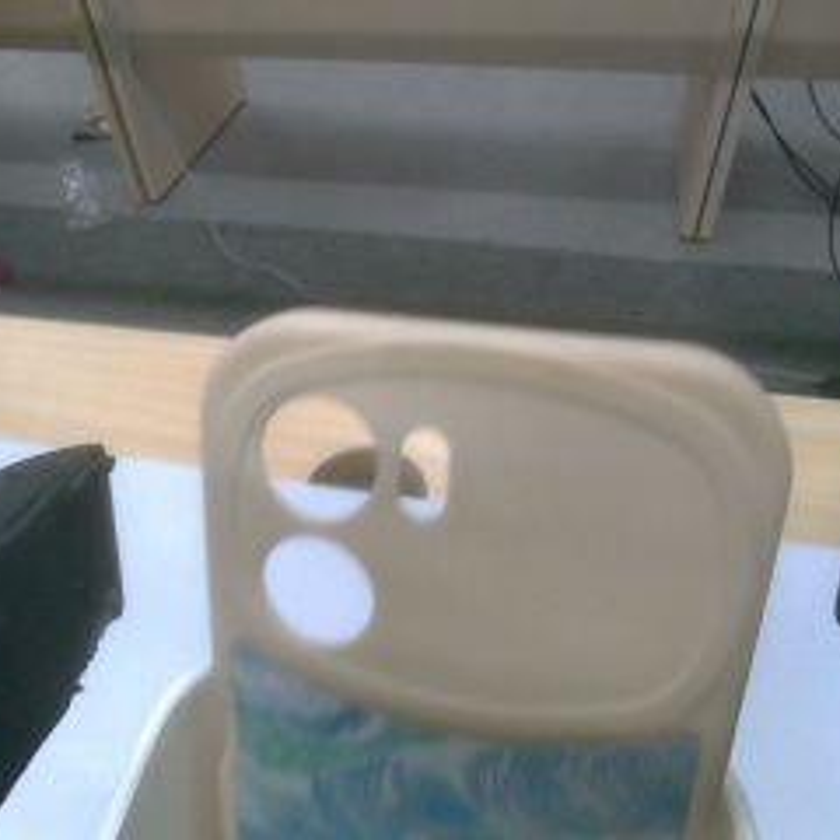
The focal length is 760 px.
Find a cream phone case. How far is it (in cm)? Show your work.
Location: (495, 579)
Opposite edges: (208, 572), (758, 625)
Size in pixels = sqrt((758 - 208)^2 + (625 - 572)^2) = 553 px
Physical size ≈ 8.1 cm
Depth = focal length * physical size / size in pixels = 760 * 8.1 / 553 = 11.1 cm
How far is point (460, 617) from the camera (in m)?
0.112
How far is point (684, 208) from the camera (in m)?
1.565
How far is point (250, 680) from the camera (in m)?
0.124
